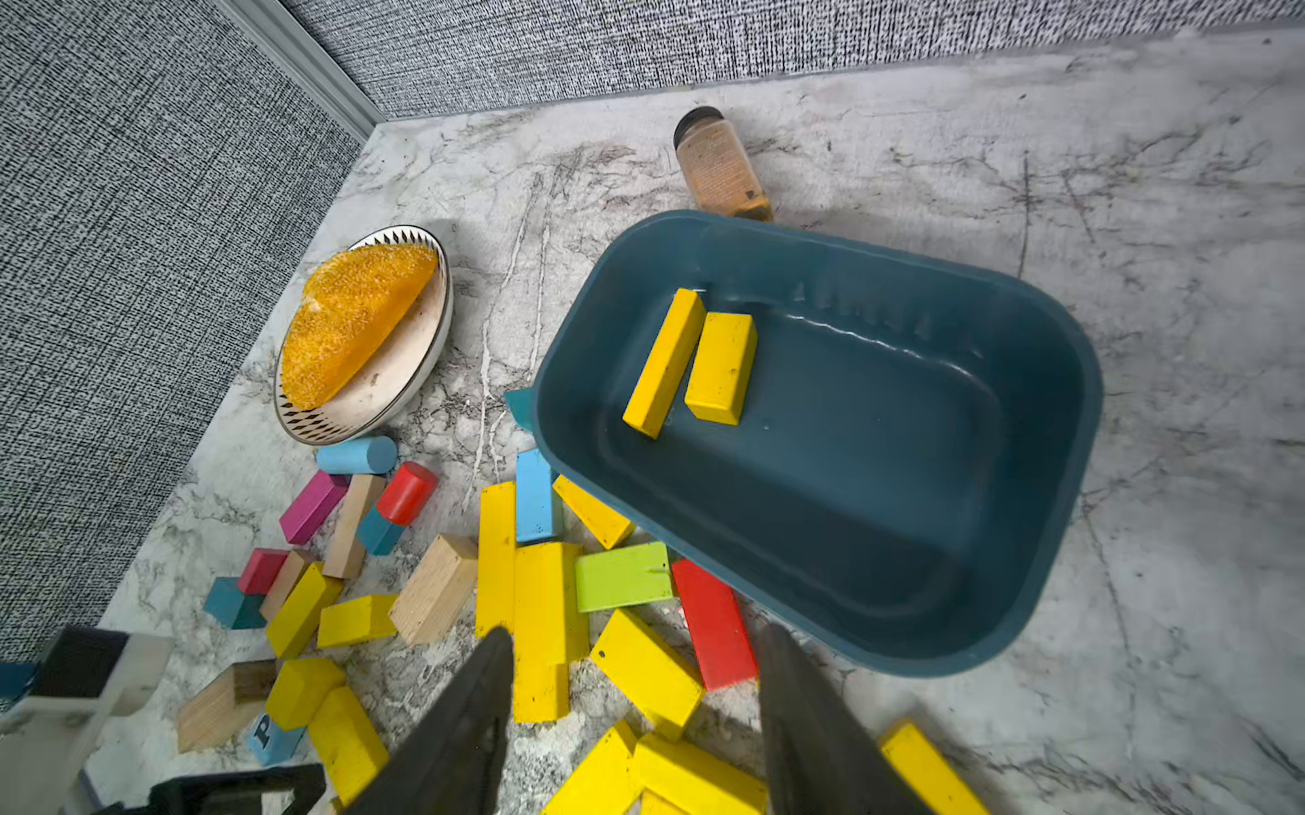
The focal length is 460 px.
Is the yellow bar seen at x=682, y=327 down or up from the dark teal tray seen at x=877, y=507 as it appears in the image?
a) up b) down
a) up
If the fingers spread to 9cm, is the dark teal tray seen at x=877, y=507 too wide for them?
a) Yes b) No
a) Yes
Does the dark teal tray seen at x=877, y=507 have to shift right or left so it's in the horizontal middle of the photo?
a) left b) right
a) left
